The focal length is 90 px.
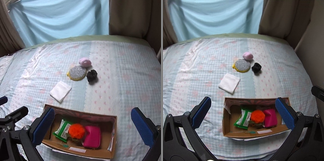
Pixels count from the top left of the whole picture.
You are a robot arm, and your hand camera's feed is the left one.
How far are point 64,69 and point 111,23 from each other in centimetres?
59.4

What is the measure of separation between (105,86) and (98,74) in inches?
3.56

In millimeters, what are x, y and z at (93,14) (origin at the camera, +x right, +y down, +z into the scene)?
(116, -709, 781)

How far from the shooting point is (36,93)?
0.549m

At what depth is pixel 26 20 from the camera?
2.776 feet

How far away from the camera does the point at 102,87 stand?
478 millimetres

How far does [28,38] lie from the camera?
3.622 feet

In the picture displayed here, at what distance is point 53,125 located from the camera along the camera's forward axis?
0.411 meters

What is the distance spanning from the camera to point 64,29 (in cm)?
96.8

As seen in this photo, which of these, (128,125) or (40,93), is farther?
(40,93)

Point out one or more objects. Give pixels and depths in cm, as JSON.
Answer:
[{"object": "box", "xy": [77, 153], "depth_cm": 24.1}, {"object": "scrubber", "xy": [77, 72], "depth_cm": 54.6}, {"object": "white cloth", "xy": [60, 91], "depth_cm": 51.3}]

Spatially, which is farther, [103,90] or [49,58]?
[49,58]

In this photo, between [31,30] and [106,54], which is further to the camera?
[31,30]

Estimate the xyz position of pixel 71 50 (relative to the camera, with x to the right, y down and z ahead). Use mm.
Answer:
(-77, -239, 698)

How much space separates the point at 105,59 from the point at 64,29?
0.722m

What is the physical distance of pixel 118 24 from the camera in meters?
0.649

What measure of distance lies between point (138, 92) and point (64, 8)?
1.038m

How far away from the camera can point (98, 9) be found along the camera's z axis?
0.720 metres
